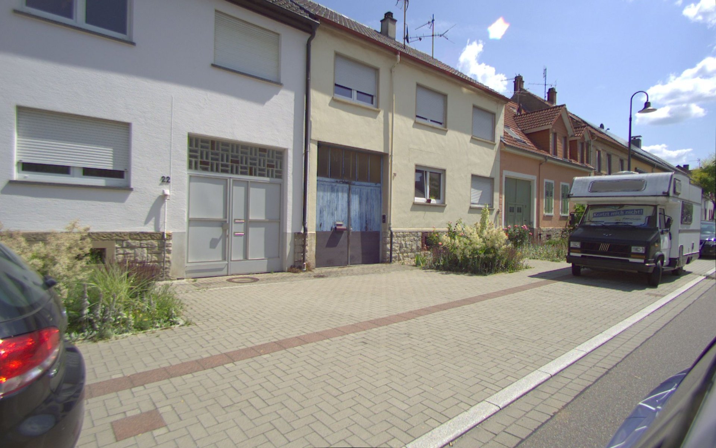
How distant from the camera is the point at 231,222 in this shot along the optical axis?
932 centimetres

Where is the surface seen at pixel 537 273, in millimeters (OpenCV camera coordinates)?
(5067, 1412, 10205)

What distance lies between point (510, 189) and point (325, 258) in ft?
36.6

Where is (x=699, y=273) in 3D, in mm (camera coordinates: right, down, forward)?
(10013, 1501, 10710)

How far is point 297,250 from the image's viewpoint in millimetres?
10282

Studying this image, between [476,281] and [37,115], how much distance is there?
954 centimetres

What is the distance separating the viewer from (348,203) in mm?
11746

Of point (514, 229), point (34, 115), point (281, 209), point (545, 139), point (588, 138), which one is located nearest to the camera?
point (34, 115)

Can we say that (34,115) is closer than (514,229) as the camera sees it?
Yes

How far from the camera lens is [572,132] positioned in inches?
855

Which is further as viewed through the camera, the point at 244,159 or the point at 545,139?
the point at 545,139

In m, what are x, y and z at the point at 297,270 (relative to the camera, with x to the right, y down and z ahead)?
(-1.53, 1.33, 10.09)

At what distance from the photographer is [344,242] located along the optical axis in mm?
11569

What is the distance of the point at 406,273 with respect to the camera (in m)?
9.96

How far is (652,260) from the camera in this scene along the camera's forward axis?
843cm

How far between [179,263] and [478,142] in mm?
12515

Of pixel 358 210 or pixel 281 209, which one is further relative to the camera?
pixel 358 210

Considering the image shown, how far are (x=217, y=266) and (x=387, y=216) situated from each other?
5.78 metres

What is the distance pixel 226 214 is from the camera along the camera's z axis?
923cm

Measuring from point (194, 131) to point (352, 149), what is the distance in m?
4.92

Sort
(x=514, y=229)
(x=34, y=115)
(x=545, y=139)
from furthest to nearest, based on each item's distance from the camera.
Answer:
(x=545, y=139), (x=514, y=229), (x=34, y=115)

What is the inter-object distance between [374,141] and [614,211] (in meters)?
6.95

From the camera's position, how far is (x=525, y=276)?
9.64m
